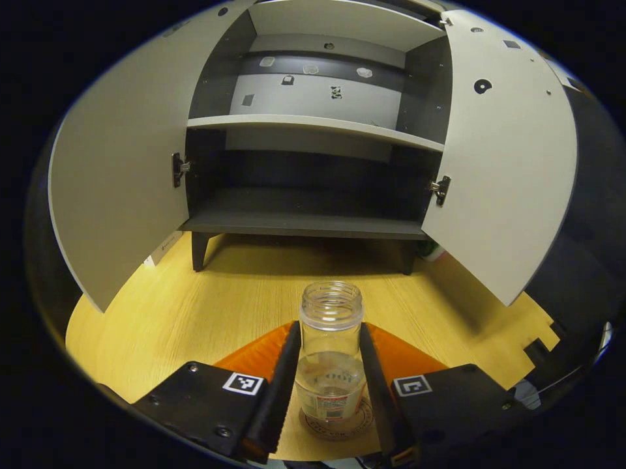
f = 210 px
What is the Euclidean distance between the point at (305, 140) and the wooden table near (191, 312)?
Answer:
around 0.512 m
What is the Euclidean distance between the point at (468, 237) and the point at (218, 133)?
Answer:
around 0.551 m
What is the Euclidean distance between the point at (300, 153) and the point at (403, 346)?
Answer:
around 0.521 m
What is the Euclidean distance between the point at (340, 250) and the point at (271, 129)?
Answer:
around 0.401 m
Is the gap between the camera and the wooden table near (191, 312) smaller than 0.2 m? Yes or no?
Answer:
no
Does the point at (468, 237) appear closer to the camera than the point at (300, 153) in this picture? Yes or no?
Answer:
yes
